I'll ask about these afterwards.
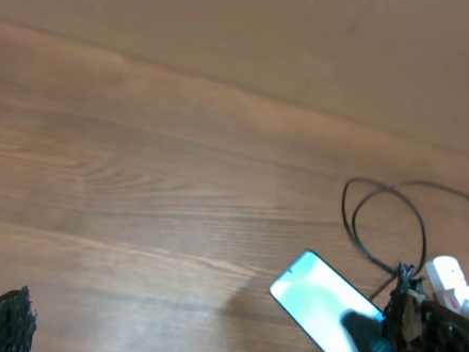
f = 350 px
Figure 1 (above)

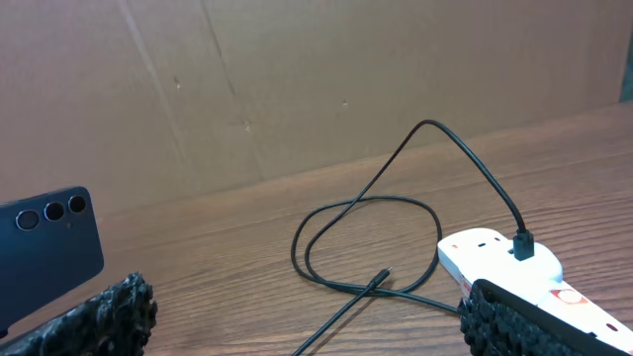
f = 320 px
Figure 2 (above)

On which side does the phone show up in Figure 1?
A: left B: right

B

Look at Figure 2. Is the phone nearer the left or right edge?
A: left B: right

A

